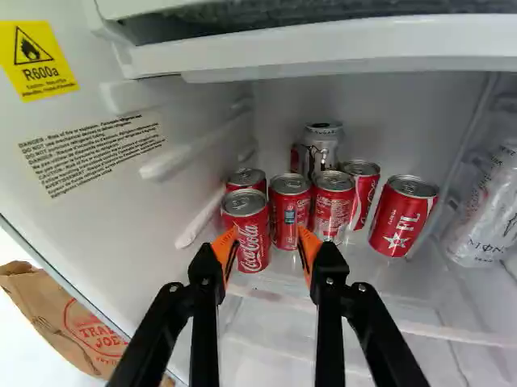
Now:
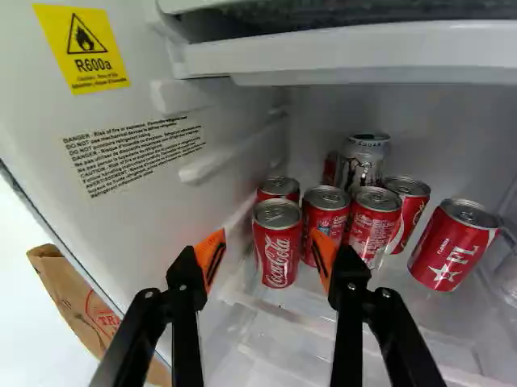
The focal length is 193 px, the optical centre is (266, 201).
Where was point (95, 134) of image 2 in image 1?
[49, 137]
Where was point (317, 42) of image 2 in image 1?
[248, 42]
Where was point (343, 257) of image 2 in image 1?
moved
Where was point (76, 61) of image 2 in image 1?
[24, 71]
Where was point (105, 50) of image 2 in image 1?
[51, 58]
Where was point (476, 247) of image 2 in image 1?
[418, 214]
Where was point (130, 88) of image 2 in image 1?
[80, 91]
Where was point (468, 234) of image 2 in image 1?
[411, 204]
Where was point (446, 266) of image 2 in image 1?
[397, 234]
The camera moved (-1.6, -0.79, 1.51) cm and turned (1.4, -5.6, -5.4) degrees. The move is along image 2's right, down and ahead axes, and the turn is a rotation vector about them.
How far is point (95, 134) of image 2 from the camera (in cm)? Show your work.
Same point in image 1: (49, 137)
Lens distortion: too large to triangulate
Depth by eye: about 9.5 cm
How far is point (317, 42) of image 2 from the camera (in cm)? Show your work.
Same point in image 1: (248, 42)
Lens distortion: small
Without the rotation = (248, 42) rotated by (-1.4, 5.6, 5.4) degrees = (282, 50)
Disparity in x = 282 - 317 = -35 px
Pixels from centre = 282 - 266 = 16 px
Depth = (focal length * move right - pixels from centre * move ahead) / disparity = (193 * (-1.6) - 16 * 1.51) / (-35) = (-308.8 - 24.16) / (-35) = -332.96 / (-35) = 9.5 cm
